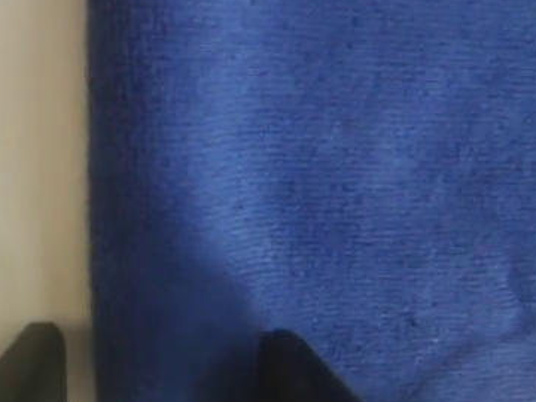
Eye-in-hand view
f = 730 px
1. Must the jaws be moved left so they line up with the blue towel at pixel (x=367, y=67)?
no
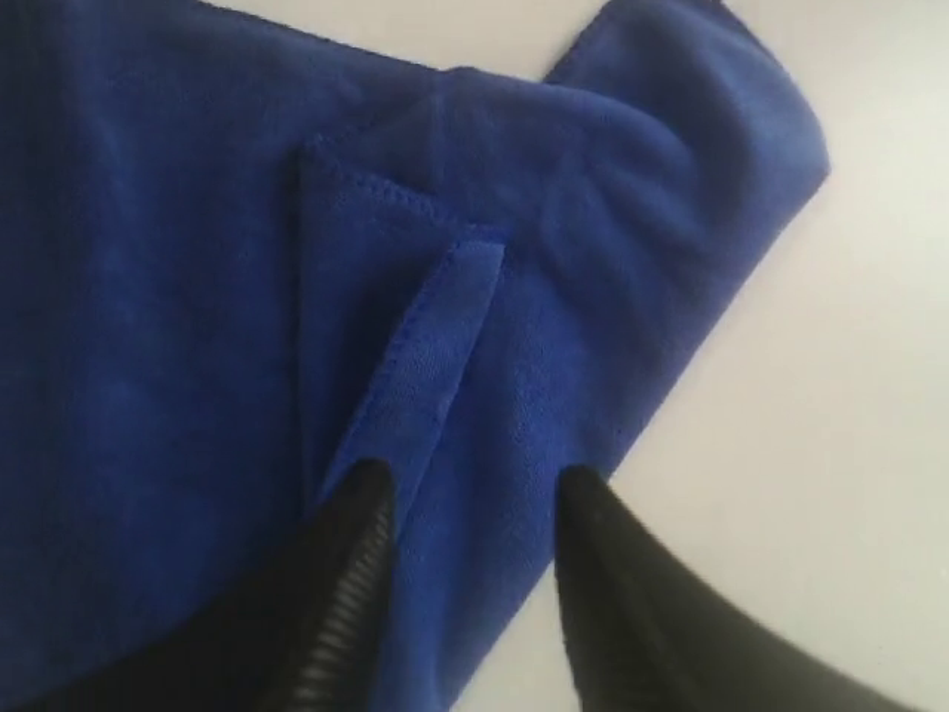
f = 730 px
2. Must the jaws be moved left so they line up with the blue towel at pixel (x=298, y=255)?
yes
